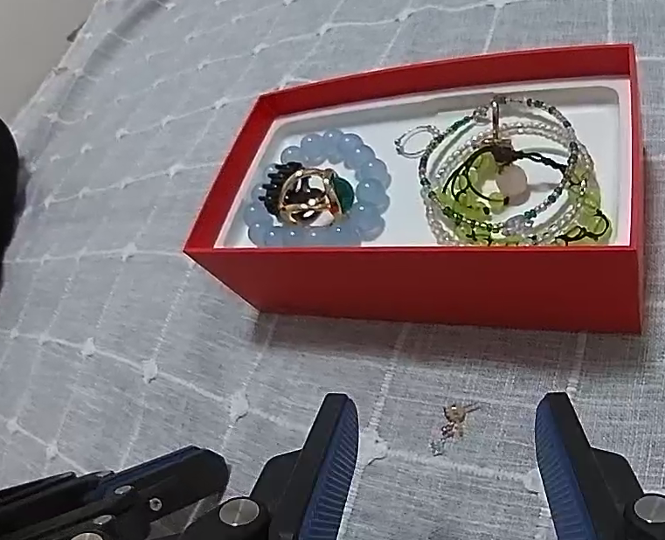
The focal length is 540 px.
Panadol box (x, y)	Not in this picture
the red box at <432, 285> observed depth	7 inches
